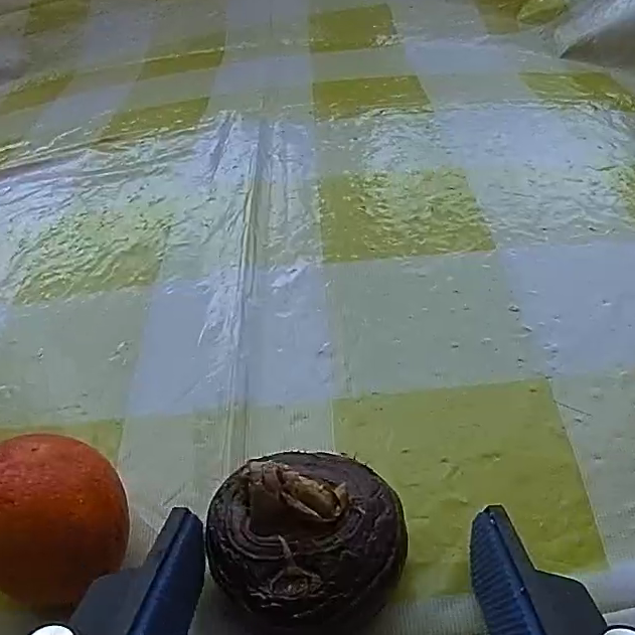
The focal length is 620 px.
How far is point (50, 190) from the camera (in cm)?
25.6
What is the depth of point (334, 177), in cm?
23.4
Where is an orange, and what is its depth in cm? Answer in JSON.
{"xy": [39, 509], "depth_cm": 10.7}
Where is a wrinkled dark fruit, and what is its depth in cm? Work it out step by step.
Location: (302, 531)
Endpoints: (206, 549), (406, 549)
Span in the image = 406 - 206 = 200 px
Real span: about 3.8 cm
Depth = focal length * real span / span in the image = 620 * 3.8 / 200 = 11.8 cm
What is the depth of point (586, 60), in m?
0.312
